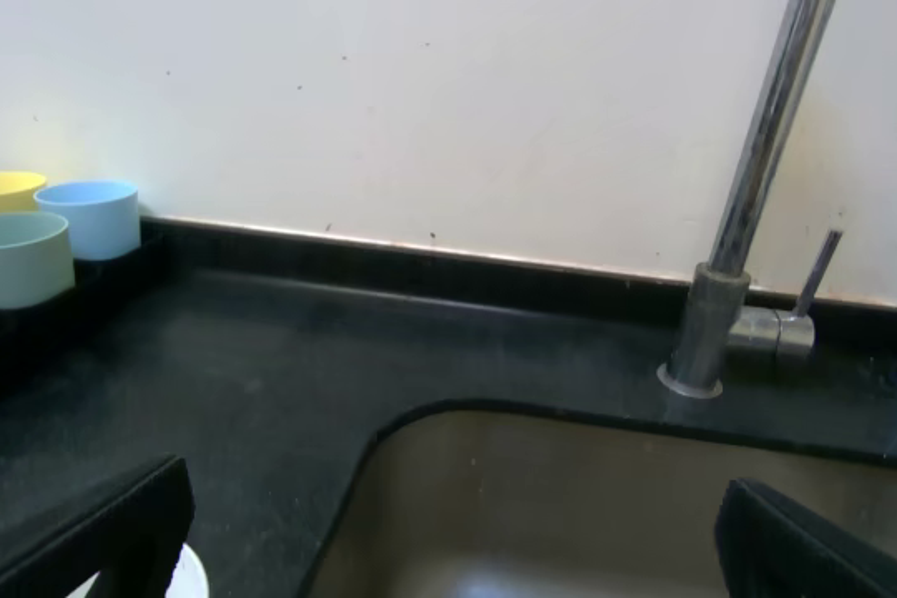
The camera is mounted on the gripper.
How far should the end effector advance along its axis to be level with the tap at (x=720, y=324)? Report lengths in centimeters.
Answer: 26.1 centimeters
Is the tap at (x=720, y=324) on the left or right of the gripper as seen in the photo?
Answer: Right
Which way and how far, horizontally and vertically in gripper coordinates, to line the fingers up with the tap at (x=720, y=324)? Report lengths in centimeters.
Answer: Right 18.3 centimeters / down 12.0 centimeters
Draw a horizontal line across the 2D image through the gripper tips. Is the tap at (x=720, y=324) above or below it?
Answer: Above
